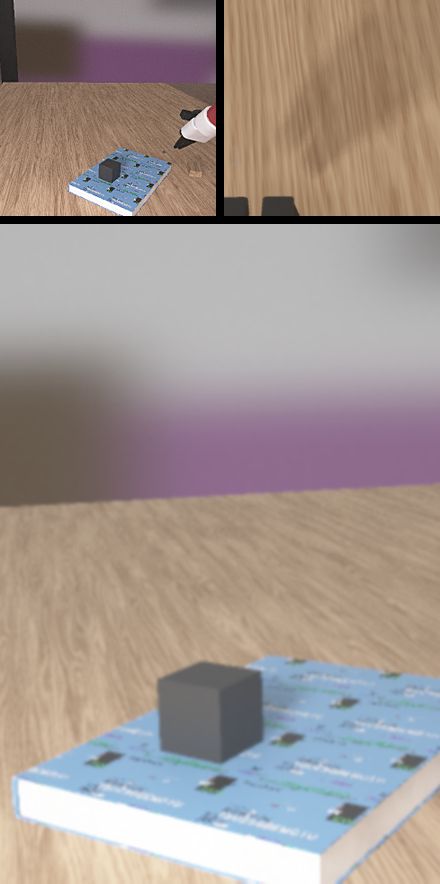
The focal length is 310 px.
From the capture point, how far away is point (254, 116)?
0.106 metres

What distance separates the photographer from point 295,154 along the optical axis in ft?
0.334

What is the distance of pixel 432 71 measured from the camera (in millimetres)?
102

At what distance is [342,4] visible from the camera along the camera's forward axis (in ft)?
0.364

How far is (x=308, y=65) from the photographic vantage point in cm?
10.8

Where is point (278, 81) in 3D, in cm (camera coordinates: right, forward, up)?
(-1.9, 10.8, 0.9)

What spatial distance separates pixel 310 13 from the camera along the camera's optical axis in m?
0.112

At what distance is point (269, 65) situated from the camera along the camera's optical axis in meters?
0.110

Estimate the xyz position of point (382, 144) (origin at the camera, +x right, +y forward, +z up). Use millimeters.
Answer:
(15, 99, -12)

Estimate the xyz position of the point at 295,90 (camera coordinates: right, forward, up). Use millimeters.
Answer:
(-12, 107, 6)

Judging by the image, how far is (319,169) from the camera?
10.0 cm

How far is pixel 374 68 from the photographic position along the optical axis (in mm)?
105
